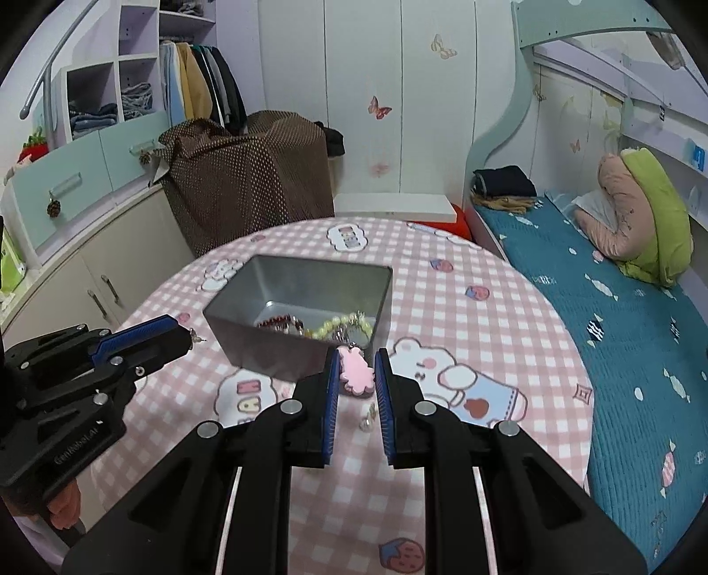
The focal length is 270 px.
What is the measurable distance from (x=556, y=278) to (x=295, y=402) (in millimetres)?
979

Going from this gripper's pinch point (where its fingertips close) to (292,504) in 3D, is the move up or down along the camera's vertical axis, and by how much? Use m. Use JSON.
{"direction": "down", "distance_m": 0.111}

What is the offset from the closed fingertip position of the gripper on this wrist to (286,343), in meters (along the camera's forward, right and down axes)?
(0.057, -0.049, 0.003)

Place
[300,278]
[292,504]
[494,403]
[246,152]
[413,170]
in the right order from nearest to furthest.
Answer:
[292,504] < [494,403] < [300,278] < [246,152] < [413,170]

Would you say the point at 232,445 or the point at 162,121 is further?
the point at 162,121

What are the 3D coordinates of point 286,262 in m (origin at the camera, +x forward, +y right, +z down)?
(0.262, -0.065, -0.025)

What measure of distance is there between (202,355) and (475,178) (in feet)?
4.708

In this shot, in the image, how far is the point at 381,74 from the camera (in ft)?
3.530

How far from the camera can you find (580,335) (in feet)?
1.809

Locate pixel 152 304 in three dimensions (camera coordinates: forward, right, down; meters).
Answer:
(0.318, -0.291, 0.023)

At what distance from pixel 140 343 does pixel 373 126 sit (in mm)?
1475

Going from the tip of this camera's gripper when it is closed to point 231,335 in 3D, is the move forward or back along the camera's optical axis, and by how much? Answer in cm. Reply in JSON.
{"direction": "forward", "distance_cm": 7.4}

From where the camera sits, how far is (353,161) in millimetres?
1401

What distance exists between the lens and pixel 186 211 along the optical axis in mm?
873

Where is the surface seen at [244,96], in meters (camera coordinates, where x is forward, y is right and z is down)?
(1.120, -0.592, -1.031)

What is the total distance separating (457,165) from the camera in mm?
1334

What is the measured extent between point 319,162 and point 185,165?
533 mm

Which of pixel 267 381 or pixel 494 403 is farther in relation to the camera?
pixel 267 381

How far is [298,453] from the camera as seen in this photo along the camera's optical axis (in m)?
0.063

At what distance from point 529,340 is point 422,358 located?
0.394 feet

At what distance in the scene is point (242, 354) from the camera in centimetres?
21.8

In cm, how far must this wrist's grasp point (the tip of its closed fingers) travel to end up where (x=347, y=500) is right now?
10.7

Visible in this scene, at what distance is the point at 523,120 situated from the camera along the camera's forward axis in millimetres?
1077

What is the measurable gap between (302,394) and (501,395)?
0.186 meters

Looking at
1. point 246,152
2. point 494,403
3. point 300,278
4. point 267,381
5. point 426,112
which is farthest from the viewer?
point 426,112

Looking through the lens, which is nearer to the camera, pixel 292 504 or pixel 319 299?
pixel 292 504

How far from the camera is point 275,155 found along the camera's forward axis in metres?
0.742
